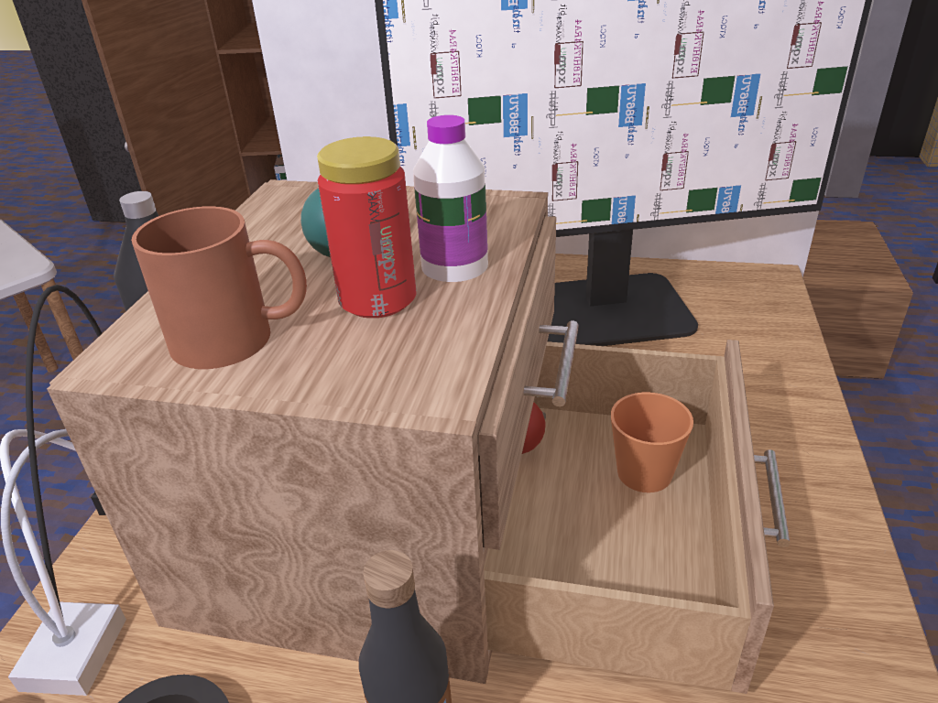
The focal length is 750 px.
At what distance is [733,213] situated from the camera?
103.3 cm

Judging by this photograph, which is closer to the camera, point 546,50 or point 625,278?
point 546,50

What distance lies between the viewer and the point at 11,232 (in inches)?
69.63

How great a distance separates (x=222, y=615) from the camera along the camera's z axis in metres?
0.666

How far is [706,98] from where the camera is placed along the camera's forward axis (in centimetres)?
93.4

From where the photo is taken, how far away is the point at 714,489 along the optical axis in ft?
2.444

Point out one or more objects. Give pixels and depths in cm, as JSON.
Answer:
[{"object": "mug", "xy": [211, 285], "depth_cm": 51.4}]

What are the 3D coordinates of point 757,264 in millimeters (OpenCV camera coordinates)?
(460, -138, 1199)

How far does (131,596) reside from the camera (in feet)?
2.393

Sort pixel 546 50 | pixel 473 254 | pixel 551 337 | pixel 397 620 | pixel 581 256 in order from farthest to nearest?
pixel 581 256 → pixel 551 337 → pixel 546 50 → pixel 473 254 → pixel 397 620

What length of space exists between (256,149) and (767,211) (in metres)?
1.395

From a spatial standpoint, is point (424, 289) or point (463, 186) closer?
point (463, 186)

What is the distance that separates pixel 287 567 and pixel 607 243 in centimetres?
64.5

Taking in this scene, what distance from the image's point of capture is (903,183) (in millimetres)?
2864

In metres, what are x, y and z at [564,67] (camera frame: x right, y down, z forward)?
(0.113, -0.337, 0.890)

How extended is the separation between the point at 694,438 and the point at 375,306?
44.5 centimetres

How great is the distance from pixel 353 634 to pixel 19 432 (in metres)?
0.352

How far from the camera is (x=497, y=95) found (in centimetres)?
89.9
